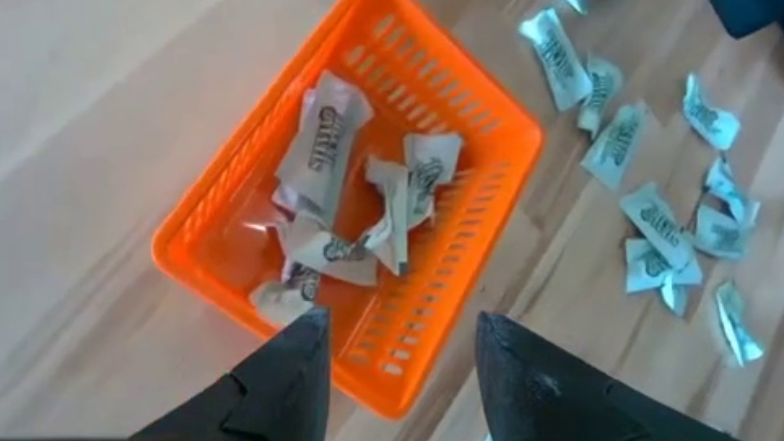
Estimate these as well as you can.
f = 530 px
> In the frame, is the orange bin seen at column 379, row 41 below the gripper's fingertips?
no
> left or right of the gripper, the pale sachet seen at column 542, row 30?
right
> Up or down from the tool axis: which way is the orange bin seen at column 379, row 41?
up
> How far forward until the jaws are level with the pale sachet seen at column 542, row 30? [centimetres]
26.6cm
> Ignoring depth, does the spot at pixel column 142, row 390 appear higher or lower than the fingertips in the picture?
lower
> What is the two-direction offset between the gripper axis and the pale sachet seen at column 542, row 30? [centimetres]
10.3cm right, 7.2cm up
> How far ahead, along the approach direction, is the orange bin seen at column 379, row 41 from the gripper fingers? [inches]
6.5in
